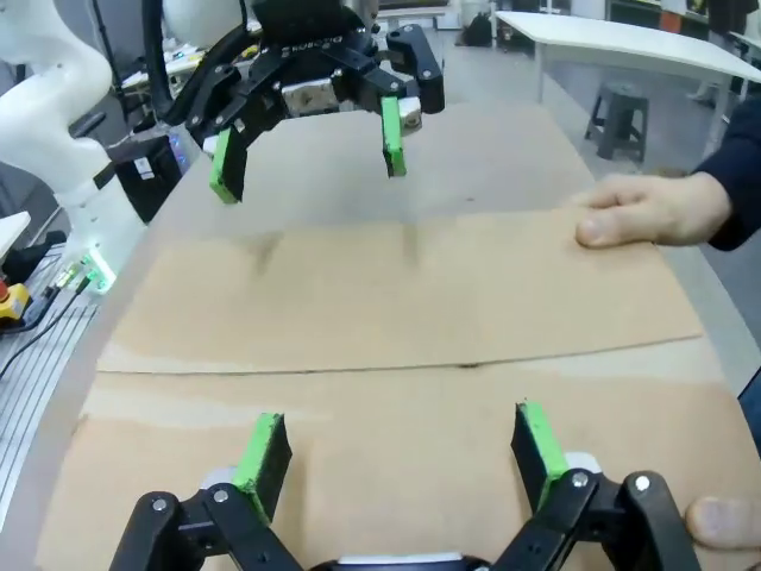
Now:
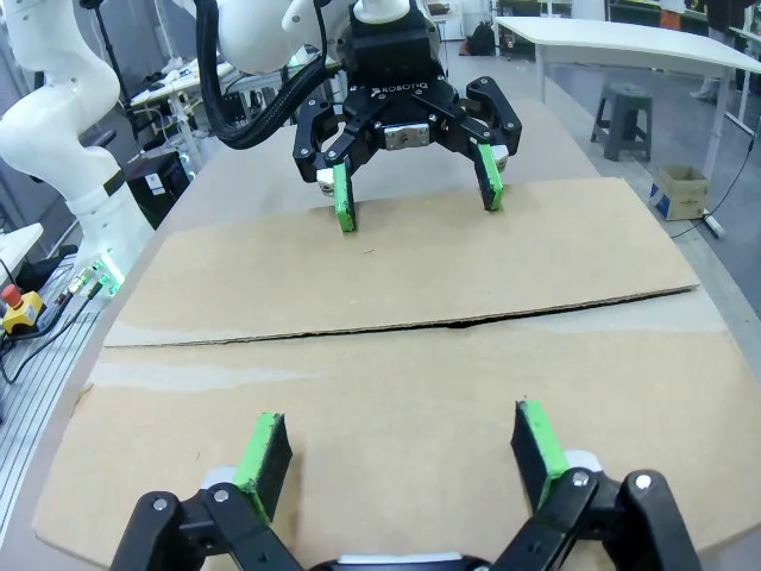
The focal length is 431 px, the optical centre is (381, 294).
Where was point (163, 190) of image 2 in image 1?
[152, 175]
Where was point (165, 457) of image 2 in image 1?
hidden
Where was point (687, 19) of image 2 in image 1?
[688, 21]
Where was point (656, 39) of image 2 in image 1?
[655, 41]
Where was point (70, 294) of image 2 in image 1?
[58, 289]
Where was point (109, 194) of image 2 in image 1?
[99, 187]
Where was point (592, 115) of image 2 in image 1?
[587, 113]
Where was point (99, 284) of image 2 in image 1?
[87, 279]
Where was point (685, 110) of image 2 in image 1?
[680, 111]
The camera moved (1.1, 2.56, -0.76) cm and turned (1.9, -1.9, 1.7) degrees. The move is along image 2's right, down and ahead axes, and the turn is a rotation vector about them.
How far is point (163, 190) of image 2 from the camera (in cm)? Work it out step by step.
In image 1: (152, 175)
Lens distortion: too large to triangulate
Depth by eye ~ 165.5 cm
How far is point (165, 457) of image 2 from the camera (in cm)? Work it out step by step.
In image 1: hidden, so can't triangulate
Depth by eye ~ 16.6 cm
